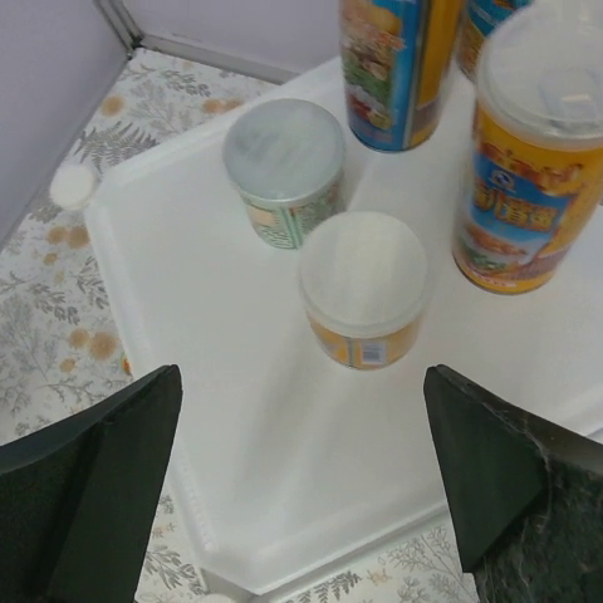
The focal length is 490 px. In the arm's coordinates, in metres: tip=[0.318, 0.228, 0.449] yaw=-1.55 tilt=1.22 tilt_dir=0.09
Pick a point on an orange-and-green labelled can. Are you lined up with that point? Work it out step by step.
Orange-and-green labelled can: pixel (396, 40)
Going straight down, the gripper lands at: (349, 421)
Error right in the picture ≈ 0.038 m
Error up in the picture ≈ 0.169 m
Picture right, in the arm's axes = (cos(yaw), sin(yaw)) = (cos(-1.55), sin(-1.55)) = (0.021, -1.000)
Picture up, in the arm's axes = (-sin(yaw), cos(yaw)) = (1.000, 0.021)
Move = error right · picture right + error up · picture up = 0.038 · (0.021, -1.000) + 0.169 · (1.000, 0.021) = (0.170, -0.034) m
New position = tip + move = (0.318, 0.228) + (0.170, -0.034) = (0.488, 0.194) m
Distance to move = √(0.170² + (-0.034)²) = 0.173 m
Lined up (within 0.02 m)? 0.173 ≥ 0.02, so no
